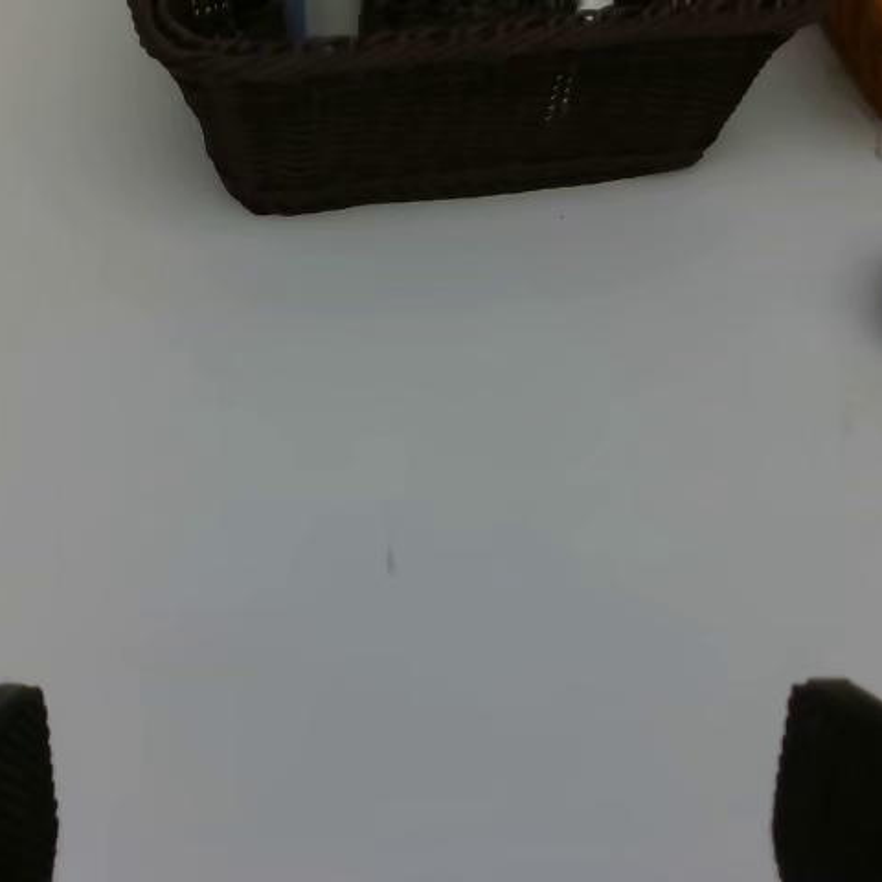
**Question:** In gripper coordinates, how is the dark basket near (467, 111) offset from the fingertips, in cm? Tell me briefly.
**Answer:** 3.5 cm to the right, 2.0 cm up and 40.6 cm forward from the fingertips.

